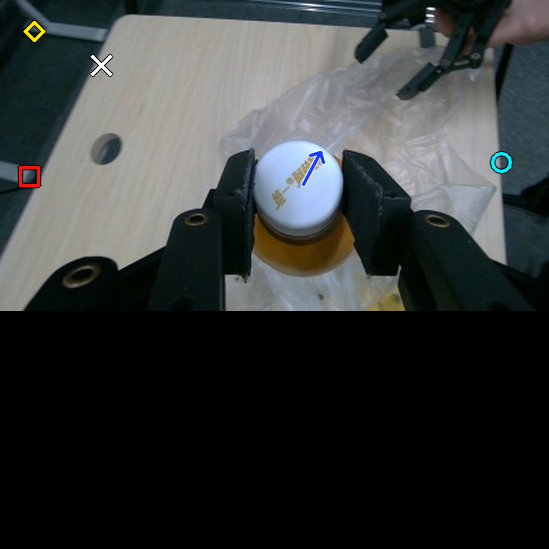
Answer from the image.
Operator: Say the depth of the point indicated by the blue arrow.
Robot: About 9.7 centimetres
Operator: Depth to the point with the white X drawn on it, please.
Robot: About 46.6 centimetres
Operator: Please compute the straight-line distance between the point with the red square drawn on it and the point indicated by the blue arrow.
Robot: About 154.0 centimetres
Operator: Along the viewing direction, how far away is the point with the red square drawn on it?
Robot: About 119.9 centimetres
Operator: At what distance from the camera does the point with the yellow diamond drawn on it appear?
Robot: About 149.8 centimetres
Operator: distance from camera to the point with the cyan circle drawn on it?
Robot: About 95.2 centimetres
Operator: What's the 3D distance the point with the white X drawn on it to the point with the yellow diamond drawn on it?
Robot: About 152.7 centimetres
